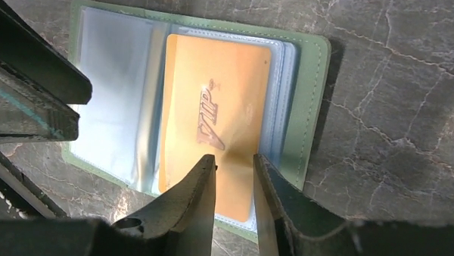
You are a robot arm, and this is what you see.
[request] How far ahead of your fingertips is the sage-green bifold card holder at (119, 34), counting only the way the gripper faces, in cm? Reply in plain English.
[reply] Looking down the gripper's axis, the fingertips are behind the sage-green bifold card holder at (119, 34) by 7.4 centimetres.
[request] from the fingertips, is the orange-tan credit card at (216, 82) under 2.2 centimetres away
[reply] No.
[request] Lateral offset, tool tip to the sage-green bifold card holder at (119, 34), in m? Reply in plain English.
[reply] Measured left/right from the fingertips, the sage-green bifold card holder at (119, 34) sits 0.066 metres left.
